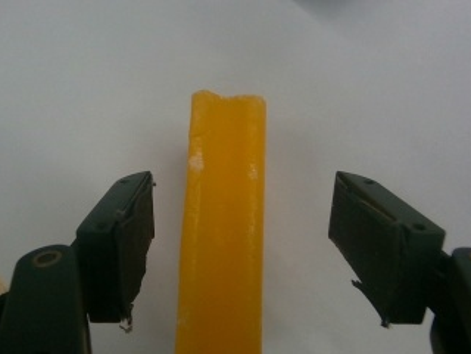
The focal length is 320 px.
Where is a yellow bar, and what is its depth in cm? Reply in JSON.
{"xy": [220, 306], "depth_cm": 10.2}
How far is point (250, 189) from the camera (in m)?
0.111
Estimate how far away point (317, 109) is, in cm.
18.9
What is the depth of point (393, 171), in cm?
18.3
